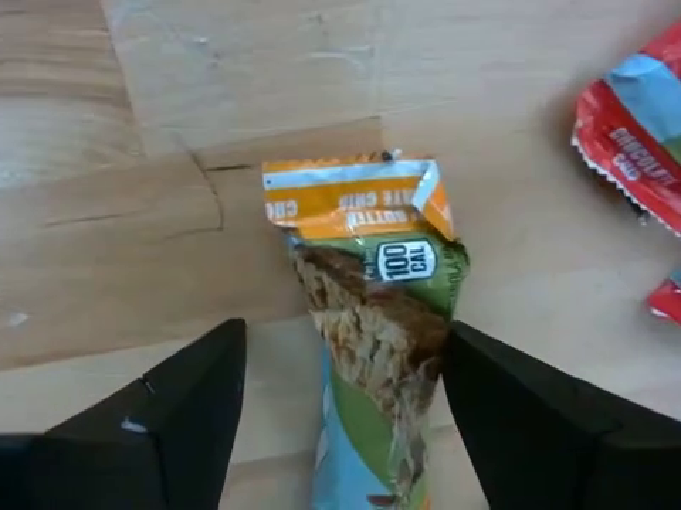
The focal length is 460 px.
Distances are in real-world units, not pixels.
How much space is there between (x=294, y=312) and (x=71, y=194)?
0.180ft

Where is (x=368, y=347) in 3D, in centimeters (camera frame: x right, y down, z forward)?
(0.5, 1.8, 8.9)

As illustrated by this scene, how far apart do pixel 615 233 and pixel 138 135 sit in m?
0.11

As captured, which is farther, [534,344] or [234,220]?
[534,344]

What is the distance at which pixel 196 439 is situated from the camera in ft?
0.23

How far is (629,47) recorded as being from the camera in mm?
96

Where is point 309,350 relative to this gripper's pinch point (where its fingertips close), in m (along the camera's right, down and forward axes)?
(-0.008, 0.004, 0.004)

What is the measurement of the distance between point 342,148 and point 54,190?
0.06 m

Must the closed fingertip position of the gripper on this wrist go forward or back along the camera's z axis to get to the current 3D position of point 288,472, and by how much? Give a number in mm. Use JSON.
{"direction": "forward", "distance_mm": 20}

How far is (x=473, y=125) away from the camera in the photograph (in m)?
0.10

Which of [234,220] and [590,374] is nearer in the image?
[234,220]

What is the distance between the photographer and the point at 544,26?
0.09m

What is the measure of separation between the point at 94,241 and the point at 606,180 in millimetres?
113

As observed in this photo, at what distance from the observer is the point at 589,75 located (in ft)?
0.32

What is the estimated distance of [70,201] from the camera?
9.1 centimetres

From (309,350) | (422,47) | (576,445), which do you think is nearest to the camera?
(576,445)

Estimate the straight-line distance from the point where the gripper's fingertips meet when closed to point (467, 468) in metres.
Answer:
0.06

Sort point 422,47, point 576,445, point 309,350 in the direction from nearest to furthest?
1. point 576,445
2. point 422,47
3. point 309,350

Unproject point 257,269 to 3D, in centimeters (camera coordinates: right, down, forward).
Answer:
(-1.9, 0.3, 10.3)

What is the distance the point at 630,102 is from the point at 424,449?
89 mm

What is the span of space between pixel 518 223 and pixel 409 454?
59 mm

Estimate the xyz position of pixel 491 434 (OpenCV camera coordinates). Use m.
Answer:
(0.027, 0.032, 0.084)

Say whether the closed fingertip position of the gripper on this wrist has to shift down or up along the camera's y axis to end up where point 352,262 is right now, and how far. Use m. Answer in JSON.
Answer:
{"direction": "up", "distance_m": 0.019}

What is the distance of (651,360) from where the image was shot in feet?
0.43

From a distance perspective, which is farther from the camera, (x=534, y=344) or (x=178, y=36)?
(x=534, y=344)

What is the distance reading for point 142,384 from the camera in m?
0.07

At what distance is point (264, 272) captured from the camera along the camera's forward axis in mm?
104
